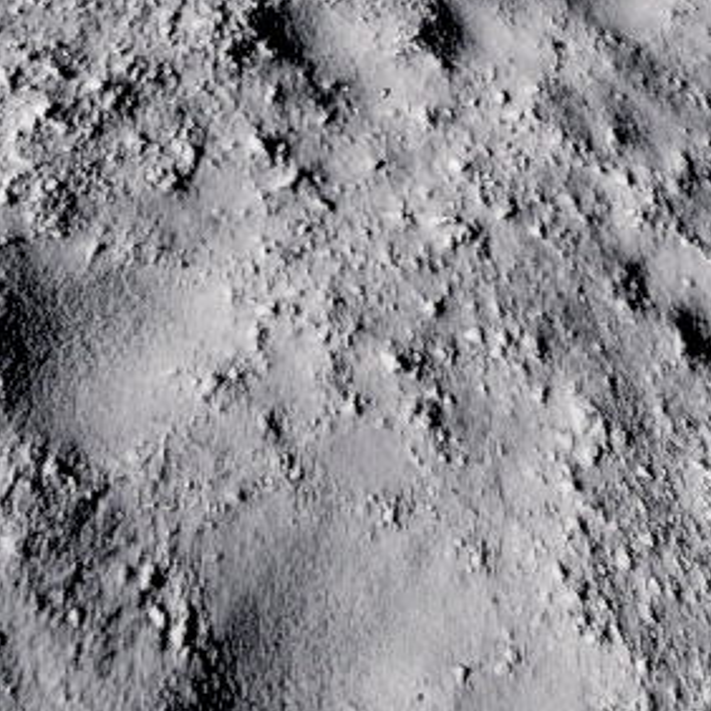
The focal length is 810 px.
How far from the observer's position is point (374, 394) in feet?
11.4

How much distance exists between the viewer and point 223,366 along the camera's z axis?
11.1 ft

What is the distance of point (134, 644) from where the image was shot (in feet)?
9.59

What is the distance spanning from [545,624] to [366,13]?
338 cm

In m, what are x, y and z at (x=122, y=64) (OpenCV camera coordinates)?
(-1.23, -1.53, 4.03)

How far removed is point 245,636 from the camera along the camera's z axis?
9.86 feet

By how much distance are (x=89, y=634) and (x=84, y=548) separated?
269 mm

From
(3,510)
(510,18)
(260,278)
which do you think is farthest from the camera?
(510,18)

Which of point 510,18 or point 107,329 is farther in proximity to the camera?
point 510,18

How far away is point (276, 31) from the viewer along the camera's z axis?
4366mm

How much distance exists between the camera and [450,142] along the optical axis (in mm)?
4224

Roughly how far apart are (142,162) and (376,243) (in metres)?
1.19

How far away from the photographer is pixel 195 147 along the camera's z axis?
3.88 metres

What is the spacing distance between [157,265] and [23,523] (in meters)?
1.13

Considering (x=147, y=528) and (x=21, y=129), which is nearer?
(x=147, y=528)

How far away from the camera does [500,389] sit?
11.9 ft

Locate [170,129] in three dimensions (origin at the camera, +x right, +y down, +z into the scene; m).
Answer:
(-0.92, -1.14, 3.90)

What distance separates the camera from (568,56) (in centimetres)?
477

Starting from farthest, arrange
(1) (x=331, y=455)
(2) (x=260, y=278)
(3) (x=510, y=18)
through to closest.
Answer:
(3) (x=510, y=18) → (2) (x=260, y=278) → (1) (x=331, y=455)

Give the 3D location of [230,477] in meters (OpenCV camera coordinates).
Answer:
(-0.47, 0.42, 3.21)

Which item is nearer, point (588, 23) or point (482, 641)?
point (482, 641)

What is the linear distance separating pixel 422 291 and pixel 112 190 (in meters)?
1.51

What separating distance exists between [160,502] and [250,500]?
328mm
